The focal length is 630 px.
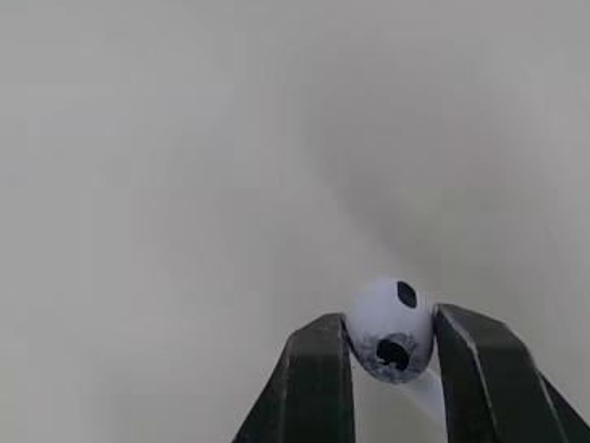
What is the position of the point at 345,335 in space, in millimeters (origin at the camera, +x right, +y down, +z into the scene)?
(7, 16, 86)

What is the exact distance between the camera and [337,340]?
81 mm

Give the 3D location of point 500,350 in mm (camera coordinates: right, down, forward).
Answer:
(25, 16, 74)

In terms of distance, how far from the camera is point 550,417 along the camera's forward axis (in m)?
0.06

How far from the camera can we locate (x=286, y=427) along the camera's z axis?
0.07 m

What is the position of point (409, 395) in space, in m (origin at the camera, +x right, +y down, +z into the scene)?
(0.019, 0.030, 0.104)

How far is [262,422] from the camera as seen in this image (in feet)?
0.23

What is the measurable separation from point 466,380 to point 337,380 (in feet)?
0.06

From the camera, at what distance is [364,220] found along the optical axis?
0.404 feet

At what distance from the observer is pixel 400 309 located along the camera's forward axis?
0.301 feet

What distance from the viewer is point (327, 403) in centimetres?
6.8

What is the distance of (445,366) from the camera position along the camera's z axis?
0.09 m

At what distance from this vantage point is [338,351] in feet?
0.25
